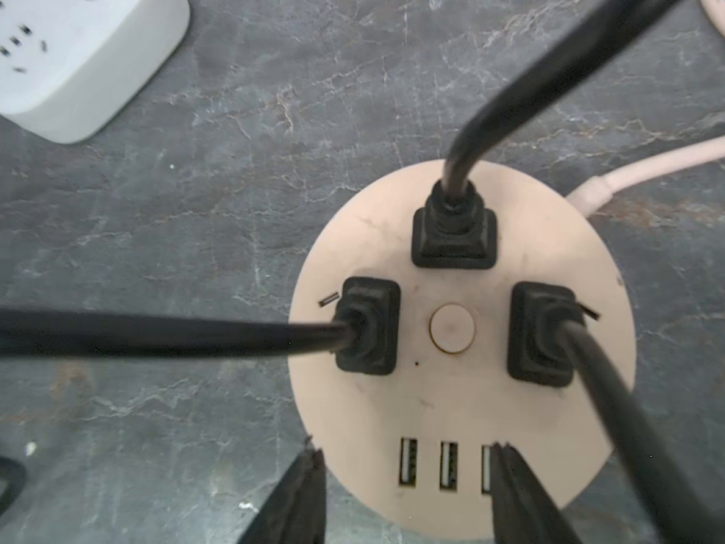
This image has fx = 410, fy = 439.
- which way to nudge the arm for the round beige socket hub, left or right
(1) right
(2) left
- 1
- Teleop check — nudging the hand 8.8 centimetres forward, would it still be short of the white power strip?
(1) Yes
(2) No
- 1
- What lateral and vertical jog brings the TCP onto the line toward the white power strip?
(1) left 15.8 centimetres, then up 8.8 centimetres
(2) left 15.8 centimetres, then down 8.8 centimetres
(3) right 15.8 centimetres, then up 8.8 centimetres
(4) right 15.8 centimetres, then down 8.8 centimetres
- 1
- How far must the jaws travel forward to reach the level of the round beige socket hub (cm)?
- 2.7 centimetres.
